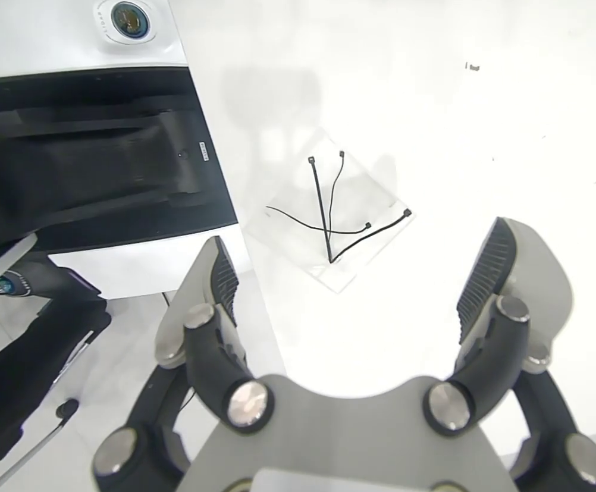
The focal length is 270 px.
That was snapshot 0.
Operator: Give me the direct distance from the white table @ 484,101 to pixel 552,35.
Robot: Close to 7 centimeters.
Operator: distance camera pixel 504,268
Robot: Depth: 8 centimeters.
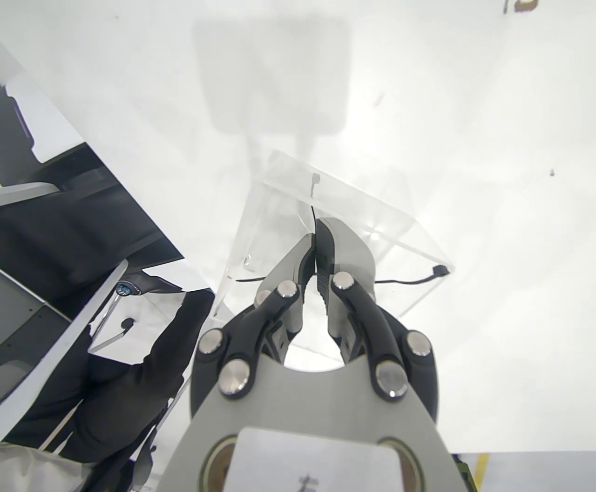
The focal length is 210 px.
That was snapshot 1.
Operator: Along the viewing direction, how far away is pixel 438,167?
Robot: Looks like 11 centimeters.
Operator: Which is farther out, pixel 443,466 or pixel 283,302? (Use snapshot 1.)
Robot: The farther one is pixel 283,302.
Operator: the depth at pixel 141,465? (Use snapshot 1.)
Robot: Its depth is about 75 centimeters.
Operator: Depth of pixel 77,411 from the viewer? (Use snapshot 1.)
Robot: Its depth is about 63 centimeters.
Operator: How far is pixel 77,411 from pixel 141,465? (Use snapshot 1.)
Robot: Looks like 34 centimeters.
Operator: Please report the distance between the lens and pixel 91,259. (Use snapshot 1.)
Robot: That's 43 centimeters.
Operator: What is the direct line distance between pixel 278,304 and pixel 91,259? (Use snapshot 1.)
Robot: I'd say 57 centimeters.
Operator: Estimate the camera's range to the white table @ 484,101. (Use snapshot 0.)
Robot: About 18 centimeters.
